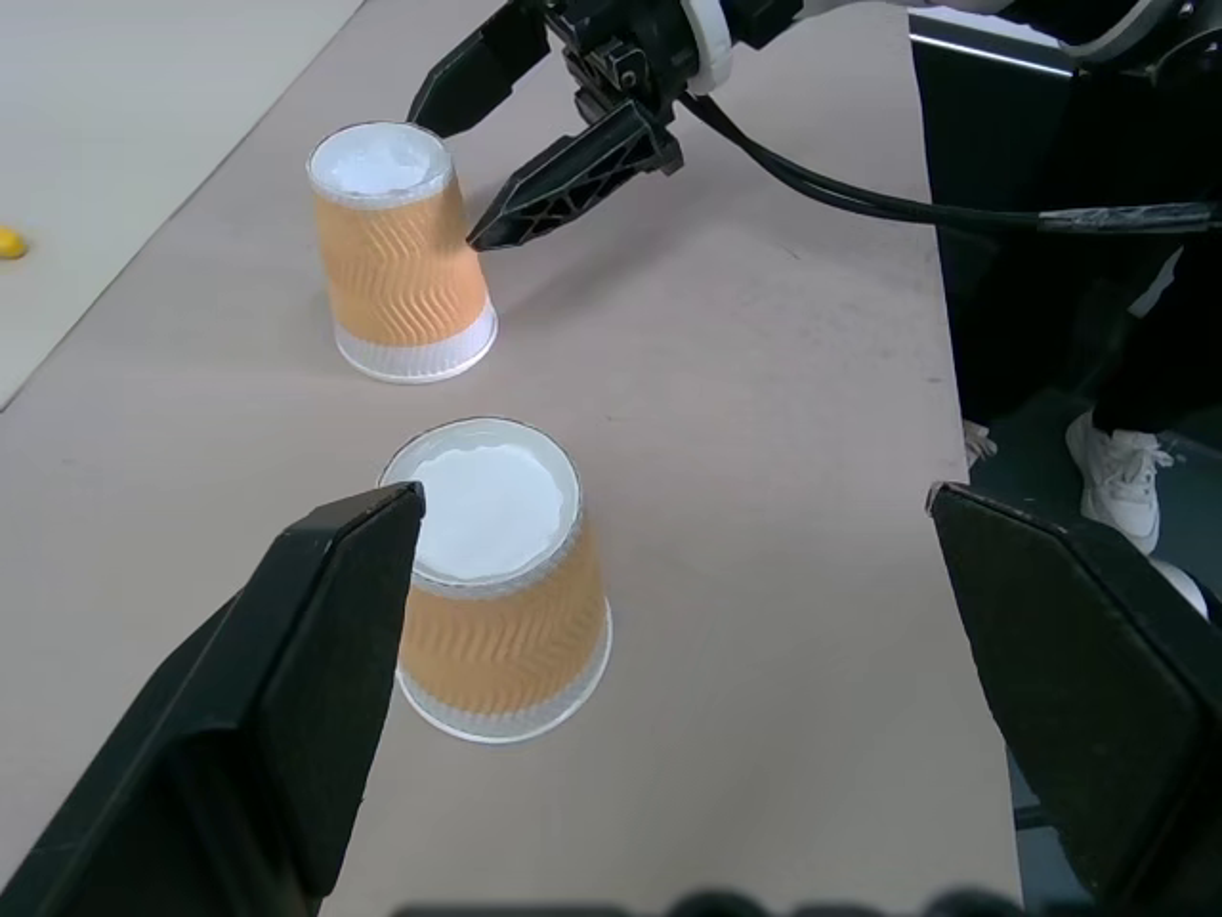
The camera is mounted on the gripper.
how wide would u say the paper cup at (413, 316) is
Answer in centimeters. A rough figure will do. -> That'd be about 6 cm.
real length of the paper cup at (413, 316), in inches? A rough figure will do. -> I'd say 4 in.
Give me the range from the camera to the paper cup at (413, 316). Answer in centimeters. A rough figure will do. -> Its depth is about 30 cm.
